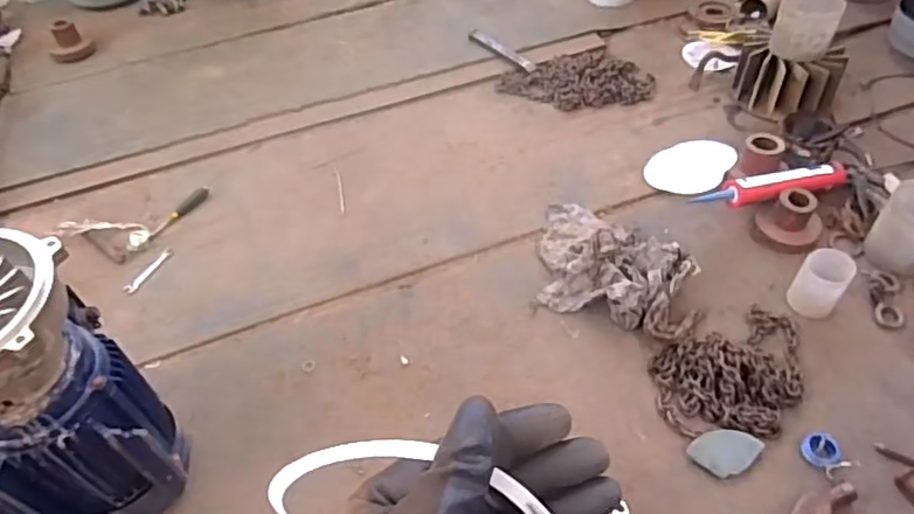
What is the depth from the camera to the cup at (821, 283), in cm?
114.5
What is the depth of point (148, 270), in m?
1.29
